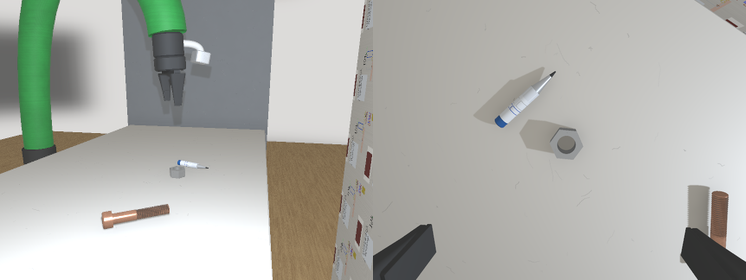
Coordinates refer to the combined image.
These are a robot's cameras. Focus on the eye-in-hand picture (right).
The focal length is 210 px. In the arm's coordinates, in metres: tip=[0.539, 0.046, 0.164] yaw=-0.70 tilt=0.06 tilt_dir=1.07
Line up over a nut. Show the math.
Nut: pixel (568, 152)
Spot straight below the gripper: (561, 147)
Error right in the image ≈ 0.008 m
Error up in the image ≈ -0.002 m
Image right, in the arm's axes = (cos(yaw), sin(yaw)) = (cos(-0.70), sin(-0.70)) = (0.765, -0.644)
Image up, in the arm's axes = (-sin(yaw), cos(yaw)) = (0.644, 0.765)
Move = error right * image right + error up * image up = 0.008 * (0.765, -0.644) + (-0.002) * (0.644, 0.765) = (0.005, -0.007) m
Goal = tip + move = (0.539, 0.046) + (0.005, -0.007) = (0.544, 0.039) m
Length of the move = sqrt(0.005^2 + (-0.007)^2) = 0.009 m
Lined up to begin with (within 0.02 m)? 0.009 < 0.02, so yes
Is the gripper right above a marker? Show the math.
Marker: pixel (521, 102)
Spot straight below the gripper: (561, 147)
Error right in the image ≈ -0.042 m
Error up in the image ≈ 0.052 m
Image right, in the arm's axes = (cos(yaw), sin(yaw)) = (cos(-0.70), sin(-0.70)) = (0.765, -0.644)
Image up, in the arm's axes = (-sin(yaw), cos(yaw)) = (0.644, 0.765)
Move = error right * image right + error up * image up = -0.042 * (0.765, -0.644) + 0.052 * (0.644, 0.765) = (0.001, 0.067) m
Goal = tip + move = (0.539, 0.046) + (0.001, 0.067) = (0.540, 0.113) m
Length of the move = sqrt(0.001^2 + 0.067^2) = 0.067 m
Lined up (within 0.02 m)? 0.067 >= 0.02, so no
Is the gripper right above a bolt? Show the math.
Bolt: pixel (719, 217)
Spot straight below the gripper: (561, 147)
Error right in the image ≈ 0.184 m
Error up in the image ≈ -0.074 m
Image right, in the arm's axes = (cos(yaw), sin(yaw)) = (cos(-0.70), sin(-0.70)) = (0.765, -0.644)
Image up, in the arm's axes = (-sin(yaw), cos(yaw)) = (0.644, 0.765)
Move = error right * image right + error up * image up = 0.184 * (0.765, -0.644) + (-0.074) * (0.644, 0.765) = (0.093, -0.175) m
Goal = tip + move = (0.539, 0.046) + (0.093, -0.175) = (0.632, -0.129) m
Length of the move = sqrt(0.093^2 + (-0.175)^2) = 0.198 m
Lined up (within 0.02 m)? 0.198 >= 0.02, so no
